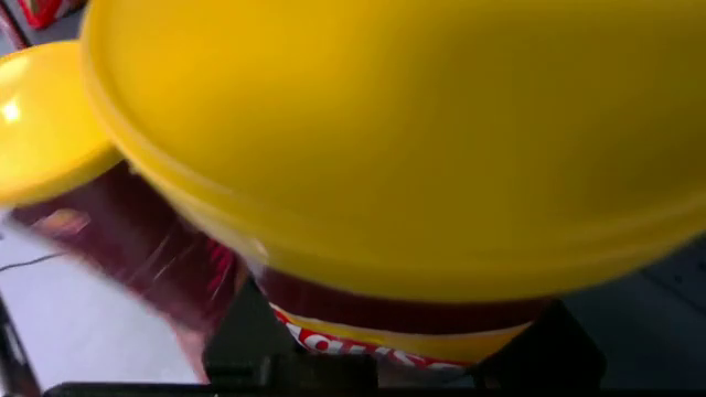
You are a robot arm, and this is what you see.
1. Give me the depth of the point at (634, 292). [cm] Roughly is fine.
28 cm
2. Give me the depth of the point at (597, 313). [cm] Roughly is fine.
27 cm
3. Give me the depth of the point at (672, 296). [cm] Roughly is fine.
28 cm
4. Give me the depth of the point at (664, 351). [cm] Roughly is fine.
26 cm
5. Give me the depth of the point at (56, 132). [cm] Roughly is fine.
9 cm
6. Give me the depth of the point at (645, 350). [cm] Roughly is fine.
26 cm
